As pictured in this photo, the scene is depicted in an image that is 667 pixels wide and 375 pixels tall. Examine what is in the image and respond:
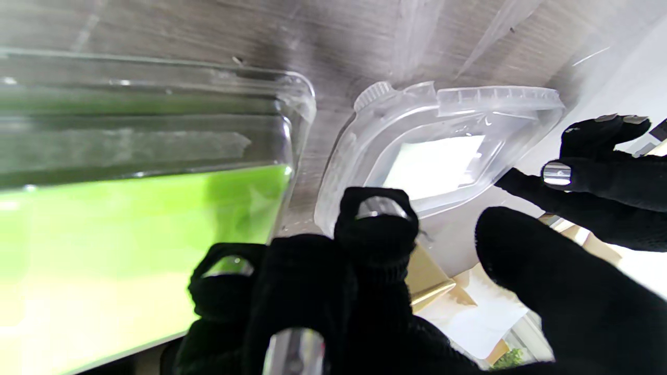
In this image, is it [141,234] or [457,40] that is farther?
[457,40]

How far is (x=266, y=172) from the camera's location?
90 millimetres

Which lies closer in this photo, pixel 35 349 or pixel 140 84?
pixel 140 84

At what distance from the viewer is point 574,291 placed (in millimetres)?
62

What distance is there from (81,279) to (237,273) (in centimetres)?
5.8

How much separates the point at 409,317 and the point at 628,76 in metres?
0.328

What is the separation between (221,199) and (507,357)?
29.38 inches

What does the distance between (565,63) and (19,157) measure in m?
0.245

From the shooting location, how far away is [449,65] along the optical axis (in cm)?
12.4

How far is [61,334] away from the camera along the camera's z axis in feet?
0.322

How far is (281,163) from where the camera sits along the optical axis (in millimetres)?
93

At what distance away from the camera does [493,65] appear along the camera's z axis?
139mm

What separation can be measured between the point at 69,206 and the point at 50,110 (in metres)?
0.023

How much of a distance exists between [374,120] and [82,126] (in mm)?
96

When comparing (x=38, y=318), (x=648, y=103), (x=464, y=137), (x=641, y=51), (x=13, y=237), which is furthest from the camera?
(x=648, y=103)

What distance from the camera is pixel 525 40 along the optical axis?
5.34 inches

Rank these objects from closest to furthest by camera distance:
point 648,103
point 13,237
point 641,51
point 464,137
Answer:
point 13,237 < point 464,137 < point 641,51 < point 648,103

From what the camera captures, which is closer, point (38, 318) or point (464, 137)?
point (38, 318)

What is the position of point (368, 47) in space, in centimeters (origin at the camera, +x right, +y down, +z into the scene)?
(1.0, -4.7, 9.7)

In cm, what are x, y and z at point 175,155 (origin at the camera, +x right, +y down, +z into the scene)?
(-4.4, -0.8, 7.6)

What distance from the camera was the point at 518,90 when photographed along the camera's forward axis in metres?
0.166

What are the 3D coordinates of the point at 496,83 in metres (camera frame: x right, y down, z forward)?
(0.085, -0.055, 0.154)

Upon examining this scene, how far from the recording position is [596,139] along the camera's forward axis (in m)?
0.199
